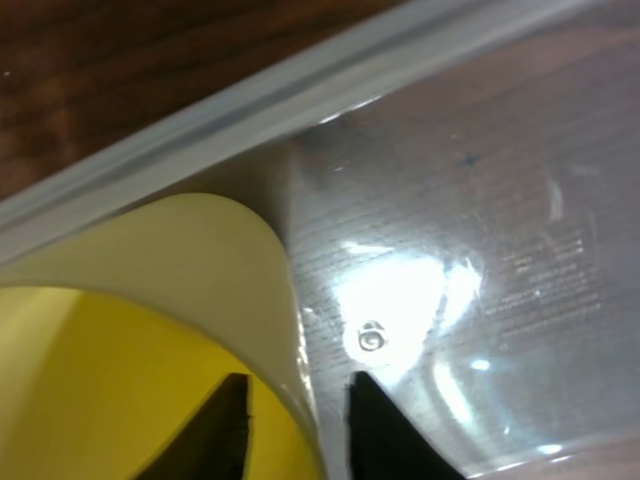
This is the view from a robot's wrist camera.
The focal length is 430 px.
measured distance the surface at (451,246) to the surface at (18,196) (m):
0.14
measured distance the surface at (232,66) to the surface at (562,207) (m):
0.11
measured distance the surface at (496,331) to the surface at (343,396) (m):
0.06
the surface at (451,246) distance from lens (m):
0.15
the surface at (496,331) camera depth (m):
0.16
